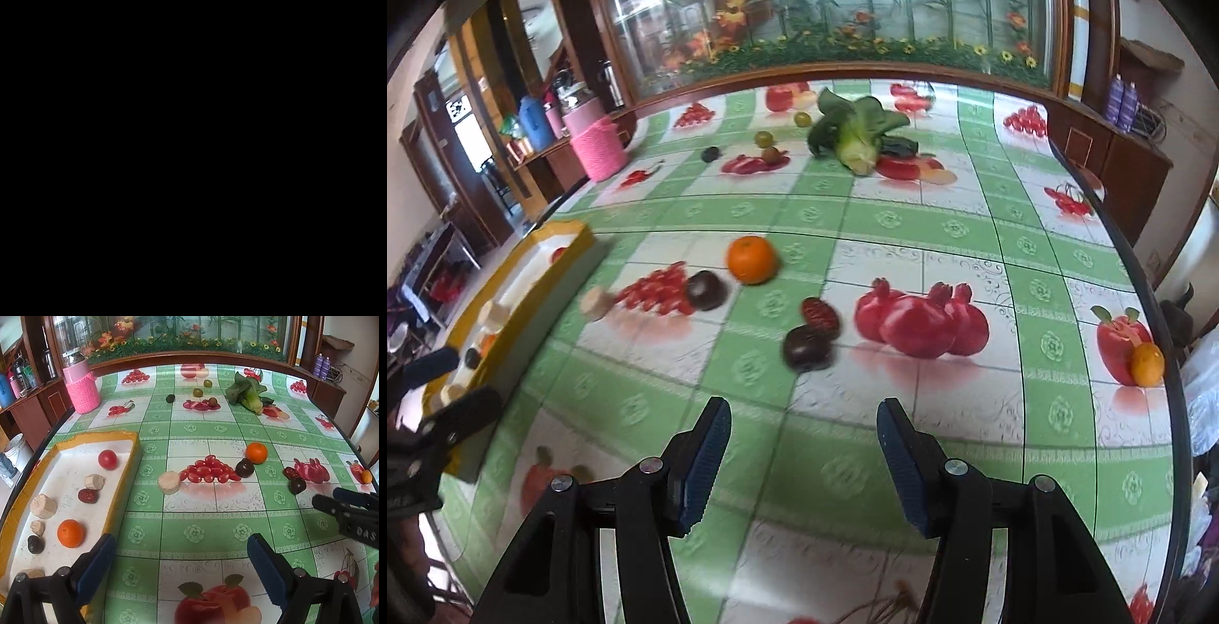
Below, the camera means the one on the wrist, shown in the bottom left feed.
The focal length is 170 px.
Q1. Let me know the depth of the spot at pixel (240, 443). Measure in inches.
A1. 11.7 in

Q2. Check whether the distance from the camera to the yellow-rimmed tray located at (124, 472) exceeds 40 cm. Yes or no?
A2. no

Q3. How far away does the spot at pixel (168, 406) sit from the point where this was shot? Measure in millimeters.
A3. 387 mm

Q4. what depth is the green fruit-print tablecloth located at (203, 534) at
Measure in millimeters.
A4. 189 mm

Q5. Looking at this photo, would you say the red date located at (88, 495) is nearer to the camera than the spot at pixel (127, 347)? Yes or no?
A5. yes

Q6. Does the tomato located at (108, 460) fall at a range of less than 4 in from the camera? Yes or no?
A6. no

